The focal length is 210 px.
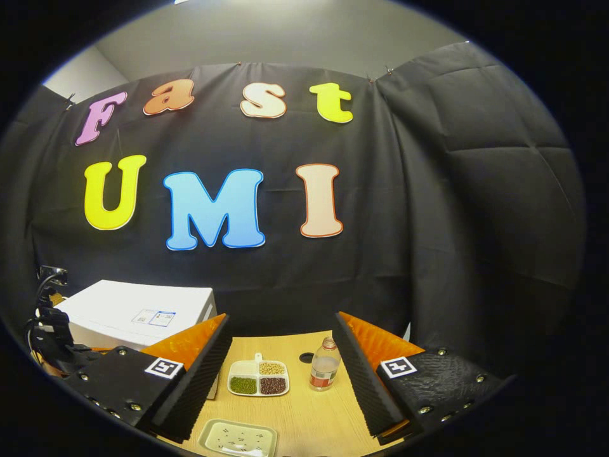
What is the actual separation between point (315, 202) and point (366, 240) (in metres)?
0.26

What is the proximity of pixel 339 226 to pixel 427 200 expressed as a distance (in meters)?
0.35

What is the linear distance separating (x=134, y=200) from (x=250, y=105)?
61.3 centimetres

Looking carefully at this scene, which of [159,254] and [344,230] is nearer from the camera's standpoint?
[159,254]

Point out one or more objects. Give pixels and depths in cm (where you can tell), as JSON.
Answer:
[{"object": "food tray", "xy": [259, 378], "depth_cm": 38.3}, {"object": "table", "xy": [320, 412]}, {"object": "pale flat tray", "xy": [238, 438]}, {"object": "bottle", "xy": [324, 364], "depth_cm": 32.9}, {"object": "microwave oven", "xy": [139, 312], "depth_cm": 29.2}]

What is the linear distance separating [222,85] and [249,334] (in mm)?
1191

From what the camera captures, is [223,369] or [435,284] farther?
[435,284]

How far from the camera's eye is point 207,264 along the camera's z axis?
62.9cm

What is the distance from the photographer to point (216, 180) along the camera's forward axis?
2.079 ft

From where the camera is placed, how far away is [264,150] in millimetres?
683

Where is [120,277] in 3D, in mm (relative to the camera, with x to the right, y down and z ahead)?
(-683, 205, 504)

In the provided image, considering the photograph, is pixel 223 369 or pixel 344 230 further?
pixel 344 230

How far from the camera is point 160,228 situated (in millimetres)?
572

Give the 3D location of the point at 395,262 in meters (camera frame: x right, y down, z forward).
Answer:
(0.353, 0.144, 0.718)

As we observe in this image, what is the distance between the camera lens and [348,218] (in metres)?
0.76

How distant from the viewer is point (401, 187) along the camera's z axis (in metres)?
0.72

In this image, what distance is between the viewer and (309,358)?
495 mm

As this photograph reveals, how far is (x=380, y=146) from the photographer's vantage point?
2.486 feet
